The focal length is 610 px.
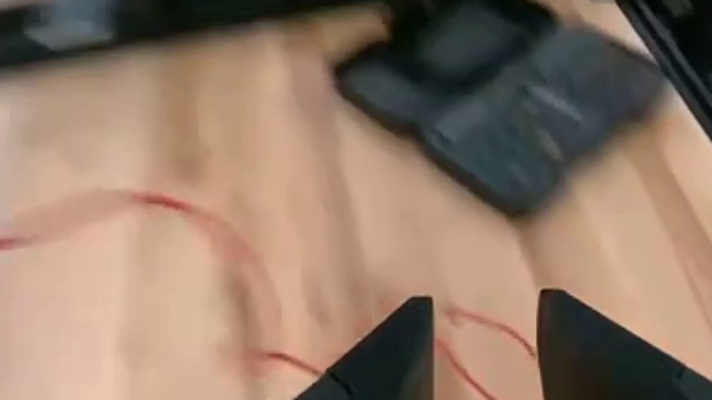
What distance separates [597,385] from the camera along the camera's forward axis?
77 mm

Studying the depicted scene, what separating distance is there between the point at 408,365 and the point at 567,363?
0.029m

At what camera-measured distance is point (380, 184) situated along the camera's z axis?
0.382 meters

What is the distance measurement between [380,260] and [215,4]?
0.272m

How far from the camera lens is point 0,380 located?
34.0 cm

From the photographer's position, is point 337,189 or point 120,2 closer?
point 337,189

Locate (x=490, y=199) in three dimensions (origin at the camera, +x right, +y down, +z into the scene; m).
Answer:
(0.080, -0.001, 0.351)

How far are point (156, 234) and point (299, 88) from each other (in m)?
0.145

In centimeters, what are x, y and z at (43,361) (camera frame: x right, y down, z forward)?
(-16.4, 8.6, 34.2)

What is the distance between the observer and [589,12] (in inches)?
17.99

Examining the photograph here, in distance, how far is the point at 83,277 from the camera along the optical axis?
374mm

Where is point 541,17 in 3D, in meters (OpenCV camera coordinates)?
(0.139, -0.137, 0.443)

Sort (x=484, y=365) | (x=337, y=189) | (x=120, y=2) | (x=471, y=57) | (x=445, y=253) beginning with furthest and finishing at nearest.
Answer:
1. (x=120, y=2)
2. (x=471, y=57)
3. (x=337, y=189)
4. (x=445, y=253)
5. (x=484, y=365)

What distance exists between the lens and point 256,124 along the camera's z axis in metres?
0.433

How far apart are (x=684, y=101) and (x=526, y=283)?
0.182 m

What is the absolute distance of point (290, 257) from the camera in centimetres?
35.8

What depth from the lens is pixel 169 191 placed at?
40.6 centimetres

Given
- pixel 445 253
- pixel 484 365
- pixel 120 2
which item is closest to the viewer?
pixel 484 365

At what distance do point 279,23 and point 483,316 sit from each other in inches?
12.07

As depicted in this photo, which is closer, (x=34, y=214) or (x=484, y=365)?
(x=484, y=365)

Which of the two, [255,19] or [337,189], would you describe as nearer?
[337,189]

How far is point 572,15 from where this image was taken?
0.456 meters

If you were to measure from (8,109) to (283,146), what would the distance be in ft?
0.724
